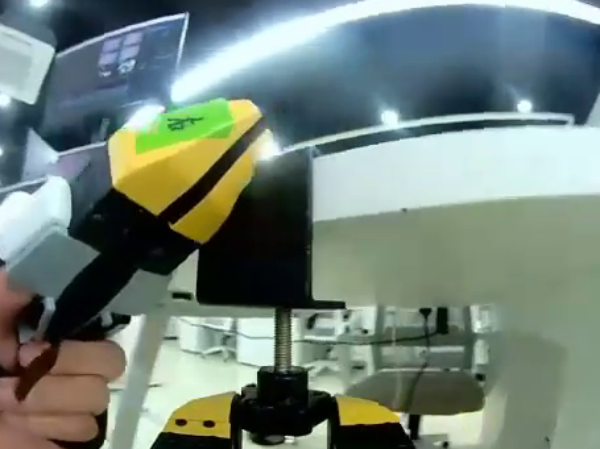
How far does the point at (157, 80) lie from the point of view of this shot?
a. 32.3 cm b. 70.3 cm c. 14.8 cm
Answer:
b
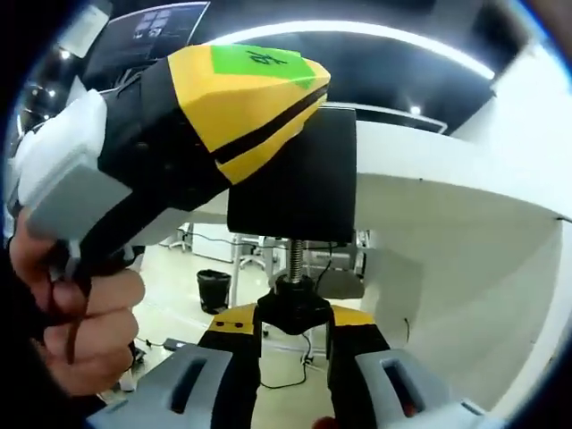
How far does the point at (338, 160) lie from the point of view of this shot?
a. 28.0 cm b. 13.7 cm c. 6.7 cm d. 3.3 cm
Answer:
c
